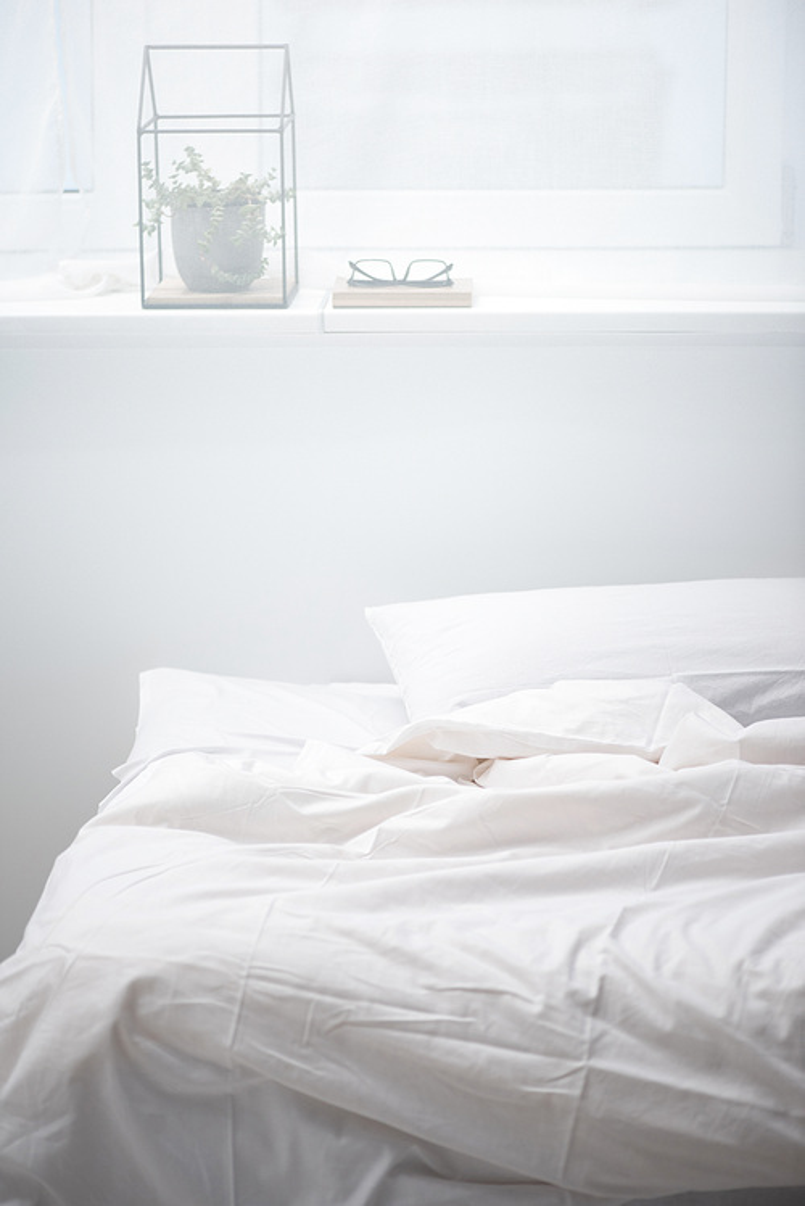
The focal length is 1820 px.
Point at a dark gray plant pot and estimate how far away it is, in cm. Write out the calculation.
Position in the image: (219, 251)
Endpoints: (171, 216), (253, 280)
Size in the image = sqrt((253 - 171)^2 + (280 - 216)^2) = 104 px
Physical size ≈ 13.9 cm
Depth = focal length * physical size / size in the image = 1820 * 13.9 / 104 = 243.2 cm
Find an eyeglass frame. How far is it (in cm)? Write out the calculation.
Position in the image: (403, 277)
Endpoints: (353, 274), (449, 274)
Size in the image = 449 - 353 = 96 px
Physical size ≈ 13.2 cm
Depth = focal length * physical size / size in the image = 1820 * 13.2 / 96 = 250.2 cm
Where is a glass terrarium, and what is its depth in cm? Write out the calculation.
Position in the image: (218, 177)
Endpoints: (218, 45), (218, 303)
Size in the image = 303 - 45 = 258 px
Physical size ≈ 34.5 cm
Depth = focal length * physical size / size in the image = 1820 * 34.5 / 258 = 243.4 cm
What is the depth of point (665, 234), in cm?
248.4
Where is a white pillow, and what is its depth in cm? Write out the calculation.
Position in the image: (253, 717)
Endpoints: (137, 723), (404, 710)
Size in the image = sqrt((404 - 137)^2 + (723 - 710)^2) = 267 px
Physical size ≈ 35.5 cm
Depth = focal length * physical size / size in the image = 1820 * 35.5 / 267 = 242.0 cm
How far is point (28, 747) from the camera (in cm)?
269.6
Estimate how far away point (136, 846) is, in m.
1.947
